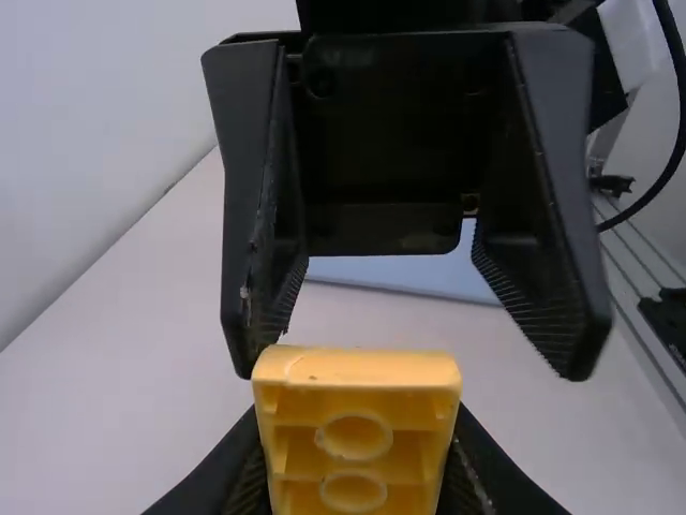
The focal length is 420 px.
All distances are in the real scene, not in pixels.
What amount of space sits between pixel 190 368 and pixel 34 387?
0.436 ft

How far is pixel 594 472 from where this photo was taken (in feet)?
1.188

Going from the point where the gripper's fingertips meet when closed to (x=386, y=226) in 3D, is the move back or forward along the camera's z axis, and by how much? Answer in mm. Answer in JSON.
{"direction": "forward", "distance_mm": 44}

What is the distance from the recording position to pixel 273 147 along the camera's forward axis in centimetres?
8.7

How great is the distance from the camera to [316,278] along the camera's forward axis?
54.0cm

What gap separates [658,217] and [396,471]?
838 millimetres

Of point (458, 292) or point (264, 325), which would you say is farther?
point (458, 292)

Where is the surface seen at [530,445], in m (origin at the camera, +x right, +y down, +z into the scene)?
(0.161, 0.167, 0.377)

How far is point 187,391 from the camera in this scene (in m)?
0.388

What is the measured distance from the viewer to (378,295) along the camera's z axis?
532 millimetres

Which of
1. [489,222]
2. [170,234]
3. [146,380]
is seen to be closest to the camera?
[489,222]

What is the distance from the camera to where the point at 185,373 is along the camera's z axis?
1.326 ft

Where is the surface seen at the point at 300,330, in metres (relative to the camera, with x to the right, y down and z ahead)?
(-0.057, 0.077, 0.467)

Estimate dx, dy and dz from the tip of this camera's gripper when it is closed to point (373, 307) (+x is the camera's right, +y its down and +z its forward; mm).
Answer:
(25, 21, 418)

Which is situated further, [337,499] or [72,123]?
[72,123]

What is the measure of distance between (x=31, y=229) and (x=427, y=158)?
0.485 metres

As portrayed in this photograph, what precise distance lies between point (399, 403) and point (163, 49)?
0.743 meters

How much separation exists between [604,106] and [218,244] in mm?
499

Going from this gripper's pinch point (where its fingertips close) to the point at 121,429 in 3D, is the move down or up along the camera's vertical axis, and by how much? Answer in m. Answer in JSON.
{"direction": "down", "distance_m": 0.107}

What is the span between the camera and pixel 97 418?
0.356 m

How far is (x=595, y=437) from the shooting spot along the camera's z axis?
39.1 centimetres

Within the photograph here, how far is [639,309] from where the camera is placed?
19.95 inches

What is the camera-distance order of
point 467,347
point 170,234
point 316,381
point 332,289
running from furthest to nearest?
point 170,234 > point 332,289 > point 467,347 > point 316,381

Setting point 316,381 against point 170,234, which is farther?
point 170,234

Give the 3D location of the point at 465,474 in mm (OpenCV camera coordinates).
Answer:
(17, 31, 61)

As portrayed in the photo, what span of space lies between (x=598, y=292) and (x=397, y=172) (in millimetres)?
75

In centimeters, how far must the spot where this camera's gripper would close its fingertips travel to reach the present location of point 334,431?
2.8
